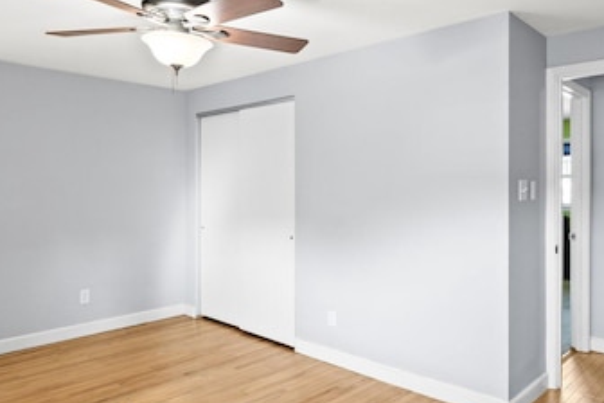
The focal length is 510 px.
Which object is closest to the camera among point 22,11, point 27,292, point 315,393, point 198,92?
point 22,11

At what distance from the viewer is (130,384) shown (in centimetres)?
354

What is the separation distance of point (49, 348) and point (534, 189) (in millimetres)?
4016

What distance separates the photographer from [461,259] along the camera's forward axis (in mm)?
3274

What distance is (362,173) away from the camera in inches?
149

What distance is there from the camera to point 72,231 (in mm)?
4524

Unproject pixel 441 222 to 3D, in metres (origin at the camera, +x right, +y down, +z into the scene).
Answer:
(0.90, 0.13, 3.37)

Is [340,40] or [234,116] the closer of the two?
[340,40]

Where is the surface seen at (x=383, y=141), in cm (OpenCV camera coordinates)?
(58, -43, 365)

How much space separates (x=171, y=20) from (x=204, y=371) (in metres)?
2.57

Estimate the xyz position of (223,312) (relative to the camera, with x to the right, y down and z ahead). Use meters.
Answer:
(-0.79, 1.10, 5.06)

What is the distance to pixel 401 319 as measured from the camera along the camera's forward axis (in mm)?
3566

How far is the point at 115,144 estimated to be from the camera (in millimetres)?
4809

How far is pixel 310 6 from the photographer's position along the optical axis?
289cm

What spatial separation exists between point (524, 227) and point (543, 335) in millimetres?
856

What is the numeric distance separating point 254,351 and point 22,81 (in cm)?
300

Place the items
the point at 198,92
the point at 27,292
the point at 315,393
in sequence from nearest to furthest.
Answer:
the point at 315,393 → the point at 27,292 → the point at 198,92

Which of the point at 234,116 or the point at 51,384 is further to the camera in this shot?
the point at 234,116

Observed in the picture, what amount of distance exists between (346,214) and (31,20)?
2.50 m

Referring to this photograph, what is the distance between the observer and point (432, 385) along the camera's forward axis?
11.2 feet

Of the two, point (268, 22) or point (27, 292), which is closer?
point (268, 22)

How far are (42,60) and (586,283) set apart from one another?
486 centimetres

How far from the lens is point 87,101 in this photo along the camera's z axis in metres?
4.57
